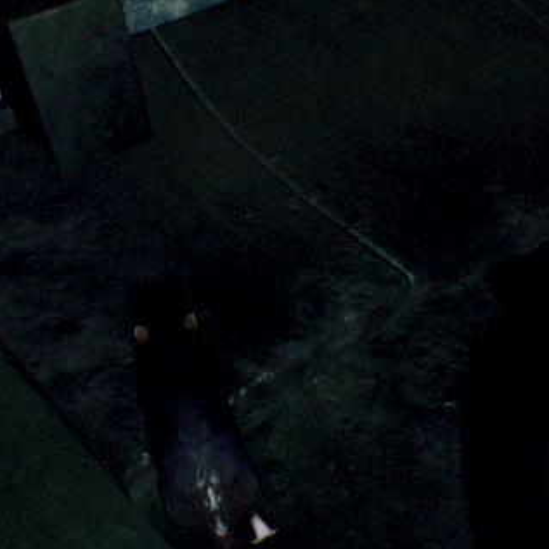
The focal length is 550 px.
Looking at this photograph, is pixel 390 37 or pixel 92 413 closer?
pixel 92 413

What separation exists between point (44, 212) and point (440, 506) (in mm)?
1178

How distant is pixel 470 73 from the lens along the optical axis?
1997 mm

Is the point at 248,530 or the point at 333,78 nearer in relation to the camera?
the point at 248,530

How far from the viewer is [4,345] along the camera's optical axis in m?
1.27

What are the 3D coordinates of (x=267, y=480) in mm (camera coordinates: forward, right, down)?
(1125, -25, 389)

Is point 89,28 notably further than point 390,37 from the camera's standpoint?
No

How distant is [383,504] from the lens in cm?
109

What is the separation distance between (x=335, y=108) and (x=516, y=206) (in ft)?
2.15

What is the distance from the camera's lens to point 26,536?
1086 millimetres

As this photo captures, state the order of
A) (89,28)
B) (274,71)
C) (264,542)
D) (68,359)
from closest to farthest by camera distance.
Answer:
(264,542) < (68,359) < (89,28) < (274,71)

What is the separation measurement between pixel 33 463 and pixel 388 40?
1.83 metres

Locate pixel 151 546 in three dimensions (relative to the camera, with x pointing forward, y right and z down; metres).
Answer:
(1.04, -0.23, 0.49)

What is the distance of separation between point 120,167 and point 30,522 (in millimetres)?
992

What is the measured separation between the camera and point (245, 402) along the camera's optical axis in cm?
117

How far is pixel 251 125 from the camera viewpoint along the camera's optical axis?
181 centimetres

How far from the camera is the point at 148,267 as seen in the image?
140cm

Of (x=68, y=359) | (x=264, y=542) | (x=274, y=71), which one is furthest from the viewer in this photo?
(x=274, y=71)

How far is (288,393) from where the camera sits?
1261mm

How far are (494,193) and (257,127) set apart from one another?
711 mm

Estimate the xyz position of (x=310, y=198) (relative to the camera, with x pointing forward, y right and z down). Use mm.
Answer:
(1592, 90, -220)

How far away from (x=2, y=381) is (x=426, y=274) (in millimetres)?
1073

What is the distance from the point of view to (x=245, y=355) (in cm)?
121
